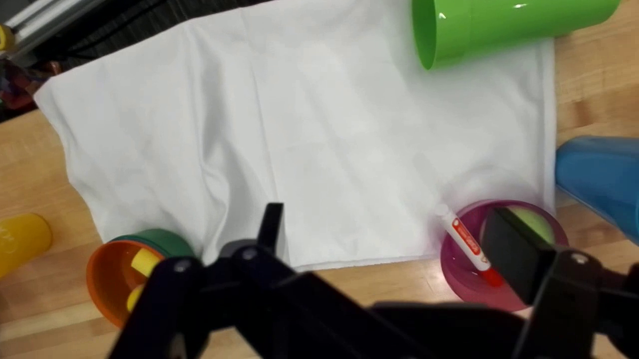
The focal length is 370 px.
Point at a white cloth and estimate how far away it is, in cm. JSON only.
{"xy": [345, 139], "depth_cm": 41.0}
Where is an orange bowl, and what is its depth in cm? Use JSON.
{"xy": [112, 279], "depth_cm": 45.4}
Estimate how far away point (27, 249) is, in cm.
45.7
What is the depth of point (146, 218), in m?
0.462
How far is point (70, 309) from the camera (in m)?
0.522
